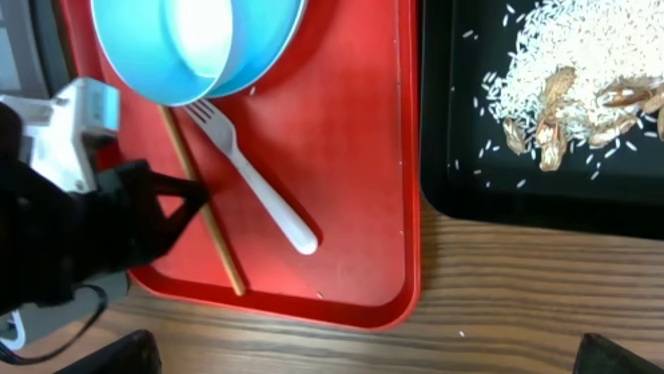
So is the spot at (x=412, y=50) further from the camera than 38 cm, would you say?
Nope.
